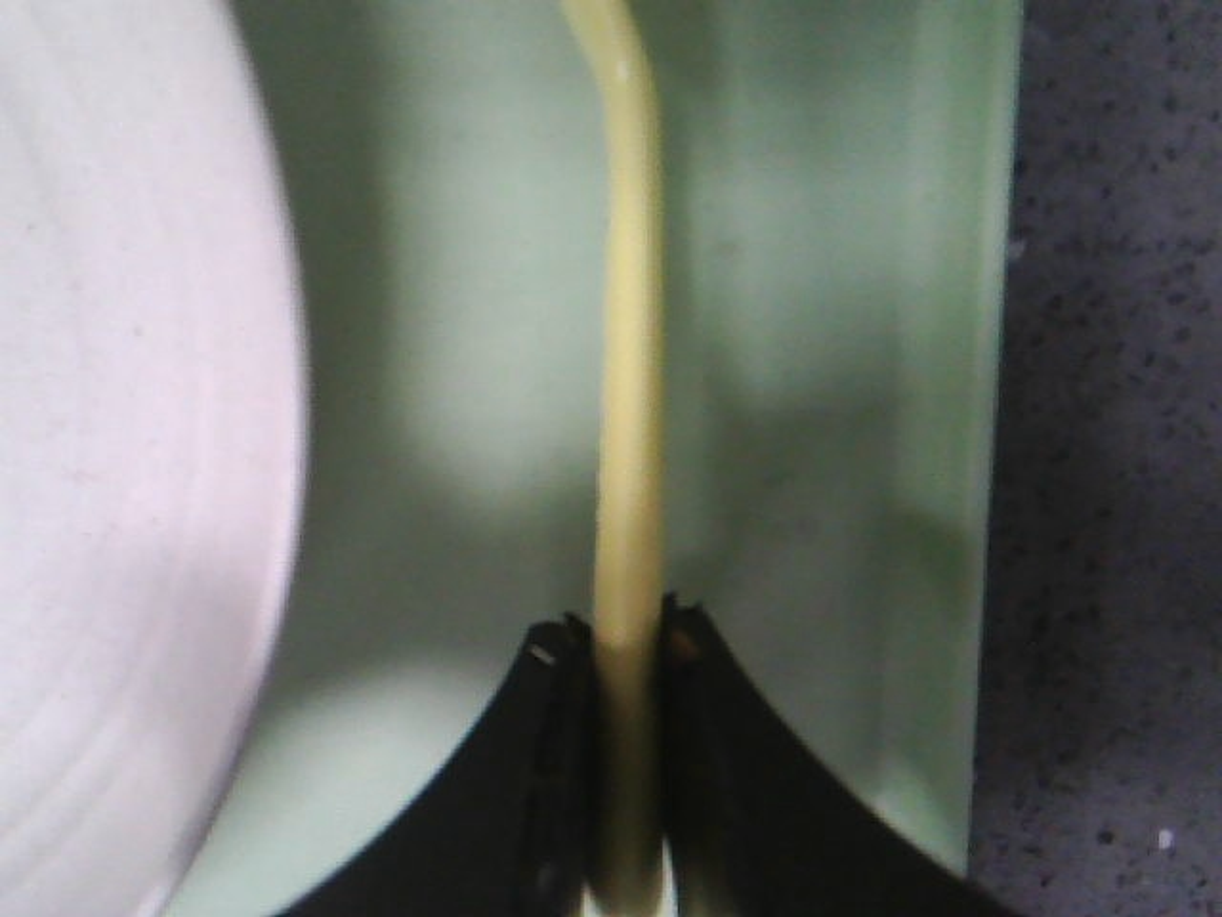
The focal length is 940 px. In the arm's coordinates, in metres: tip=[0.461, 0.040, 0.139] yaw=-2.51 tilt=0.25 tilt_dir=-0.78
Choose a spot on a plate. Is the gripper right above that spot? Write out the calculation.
Plate: pixel (149, 335)
Where the gripper would land: (629, 694)
Offset right in the image ≈ -0.062 m
Offset up in the image ≈ 0.046 m
Image right, in the arm's axes = (cos(yaw), sin(yaw)) = (cos(-2.51), sin(-2.51)) = (-0.807, -0.590)
Image up, in the arm's axes = (-sin(yaw), cos(yaw)) = (0.590, -0.807)
Move = offset right · image right + offset up · image up = -0.062 · (-0.807, -0.590) + 0.046 · (0.590, -0.807) = (0.077, -0.001) m
Goal = tip + move = (0.461, 0.040) + (0.077, -0.001) = (0.538, 0.039) m
Length of the move = √(0.077² + (-0.001)²) = 0.077 m
Lined up (within 0.02 m)? 0.077 ≥ 0.02, so no
